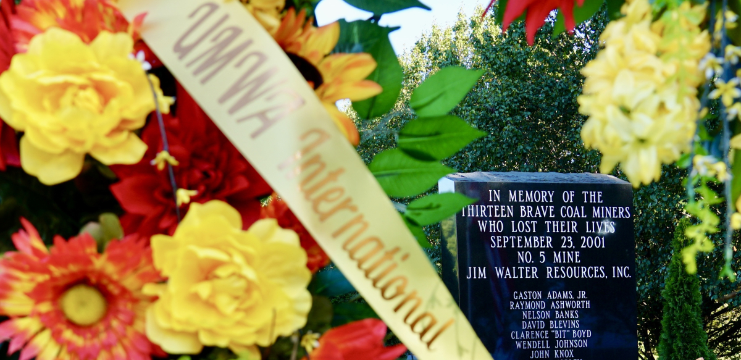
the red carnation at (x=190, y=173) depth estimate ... 20 inches
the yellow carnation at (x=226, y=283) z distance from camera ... 18 inches
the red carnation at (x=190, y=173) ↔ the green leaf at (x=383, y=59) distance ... 7 inches
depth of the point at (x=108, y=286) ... 19 inches
